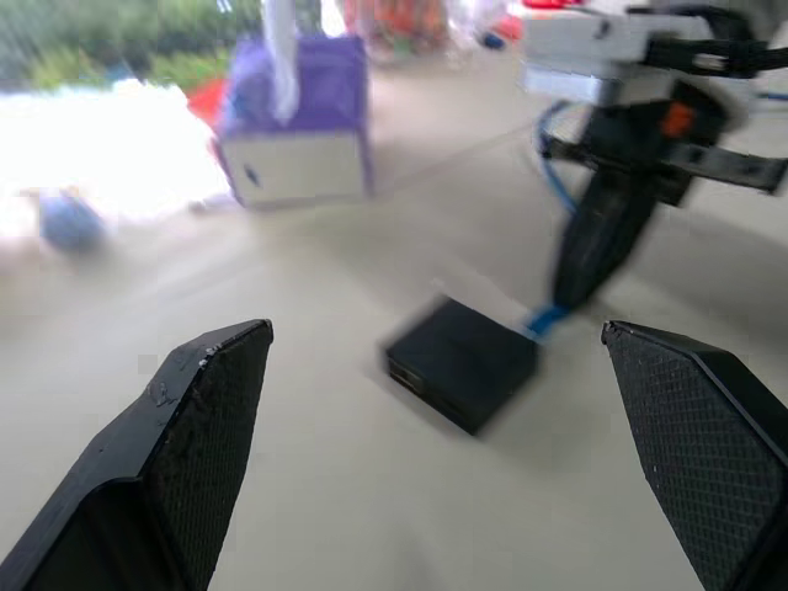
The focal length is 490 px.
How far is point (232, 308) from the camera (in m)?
0.258
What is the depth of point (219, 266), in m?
0.286
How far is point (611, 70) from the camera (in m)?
0.165
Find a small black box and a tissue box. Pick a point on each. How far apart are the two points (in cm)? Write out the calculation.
Small black box: pixel (458, 360), depth: about 20.1 cm
Tissue box: pixel (308, 159), depth: about 29.4 cm
Offset in the image plane: about 13.4 cm
Depth offset = 29.4 - 20.1 = 9.3 cm
Straight-line distance = sqrt(offset in the image plane^2 + depth offset^2) = sqrt(13.4^2 + 9.3^2) = 16.3 cm
